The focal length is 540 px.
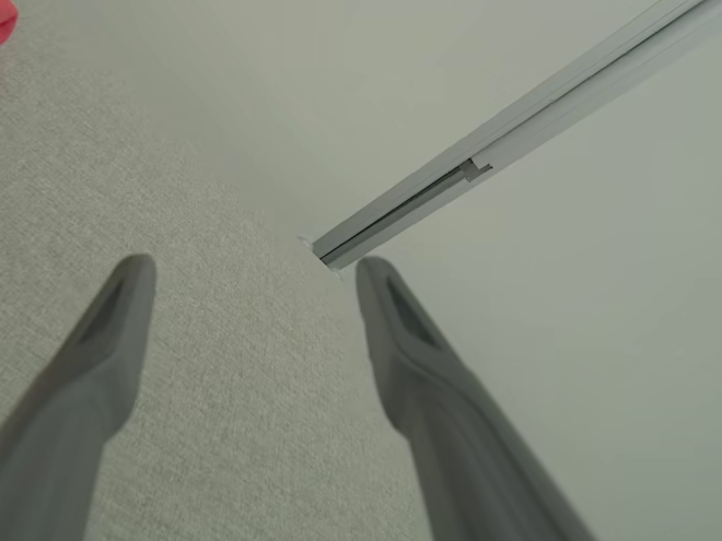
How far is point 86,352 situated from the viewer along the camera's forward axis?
7.6cm

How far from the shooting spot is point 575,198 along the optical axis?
76.6cm

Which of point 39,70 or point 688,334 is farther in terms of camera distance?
point 688,334

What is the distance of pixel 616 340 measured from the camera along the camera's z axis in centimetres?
89.8

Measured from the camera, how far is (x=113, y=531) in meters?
0.181

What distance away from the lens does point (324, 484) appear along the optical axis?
290mm

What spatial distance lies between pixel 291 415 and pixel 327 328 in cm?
9.6

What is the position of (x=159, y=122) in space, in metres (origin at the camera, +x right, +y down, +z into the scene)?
(-0.138, -0.101, 0.348)

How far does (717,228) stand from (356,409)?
0.664 m

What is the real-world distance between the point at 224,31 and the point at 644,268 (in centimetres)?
66.2

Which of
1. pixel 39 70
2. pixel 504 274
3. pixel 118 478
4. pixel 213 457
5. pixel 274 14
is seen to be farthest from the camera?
pixel 504 274

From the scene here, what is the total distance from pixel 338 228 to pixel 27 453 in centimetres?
72.2

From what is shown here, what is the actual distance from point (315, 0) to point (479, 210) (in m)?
0.356

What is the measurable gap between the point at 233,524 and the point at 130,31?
2.004ft

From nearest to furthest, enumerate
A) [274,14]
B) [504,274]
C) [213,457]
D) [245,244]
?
[213,457] → [245,244] → [274,14] → [504,274]

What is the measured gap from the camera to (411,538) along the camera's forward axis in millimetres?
333

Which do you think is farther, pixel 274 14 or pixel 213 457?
pixel 274 14

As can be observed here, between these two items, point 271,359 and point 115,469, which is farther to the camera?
point 271,359

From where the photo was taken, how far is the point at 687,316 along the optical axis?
87.3 centimetres

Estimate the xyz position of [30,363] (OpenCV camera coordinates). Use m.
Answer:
(-0.121, 0.035, 0.183)

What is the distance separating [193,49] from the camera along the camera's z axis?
24.97 inches

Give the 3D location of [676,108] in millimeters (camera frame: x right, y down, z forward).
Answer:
(381, -199, 704)

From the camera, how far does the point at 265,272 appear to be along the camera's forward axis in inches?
13.96
